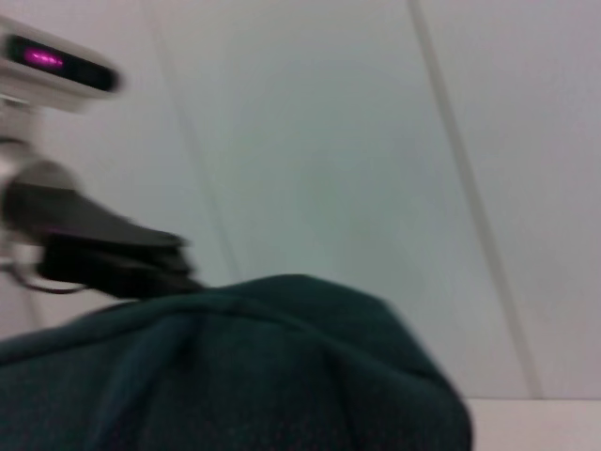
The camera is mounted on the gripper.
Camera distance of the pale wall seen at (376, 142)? 21.9 inches
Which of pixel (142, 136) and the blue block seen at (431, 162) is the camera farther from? The camera can't see the blue block from here.
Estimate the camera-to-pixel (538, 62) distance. 17.6 inches
